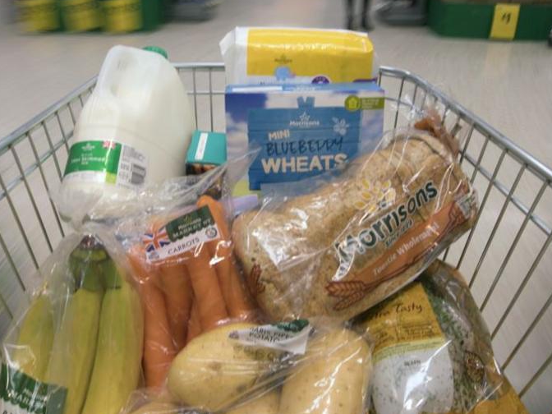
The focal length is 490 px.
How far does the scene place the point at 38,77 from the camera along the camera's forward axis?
2.51 meters

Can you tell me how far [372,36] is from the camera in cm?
350

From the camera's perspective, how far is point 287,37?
91 centimetres

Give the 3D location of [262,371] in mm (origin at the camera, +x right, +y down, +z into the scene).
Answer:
(-15, 181, 550)

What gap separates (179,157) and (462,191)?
496mm

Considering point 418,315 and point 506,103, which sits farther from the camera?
point 506,103

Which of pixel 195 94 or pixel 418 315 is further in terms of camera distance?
pixel 195 94

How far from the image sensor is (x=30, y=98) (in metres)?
2.19

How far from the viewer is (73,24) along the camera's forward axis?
3.47m

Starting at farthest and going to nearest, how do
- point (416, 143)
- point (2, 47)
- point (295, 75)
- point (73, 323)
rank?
1. point (2, 47)
2. point (295, 75)
3. point (416, 143)
4. point (73, 323)

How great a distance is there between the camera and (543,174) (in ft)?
1.97

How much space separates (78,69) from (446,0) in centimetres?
254

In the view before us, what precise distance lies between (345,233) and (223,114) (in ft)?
3.51

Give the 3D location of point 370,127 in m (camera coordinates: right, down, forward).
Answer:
(0.15, -0.13, 0.78)

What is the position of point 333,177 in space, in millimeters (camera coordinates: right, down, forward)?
(86, -45, 752)

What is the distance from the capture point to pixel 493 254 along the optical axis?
48.5 inches

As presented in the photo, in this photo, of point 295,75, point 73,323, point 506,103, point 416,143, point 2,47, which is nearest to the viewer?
point 73,323

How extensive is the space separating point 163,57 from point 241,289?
54cm

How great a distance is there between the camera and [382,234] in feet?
2.10

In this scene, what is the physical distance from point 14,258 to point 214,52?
2.11m

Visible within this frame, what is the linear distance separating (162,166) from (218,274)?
0.94ft

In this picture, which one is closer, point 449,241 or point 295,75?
point 449,241

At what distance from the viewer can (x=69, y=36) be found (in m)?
3.47
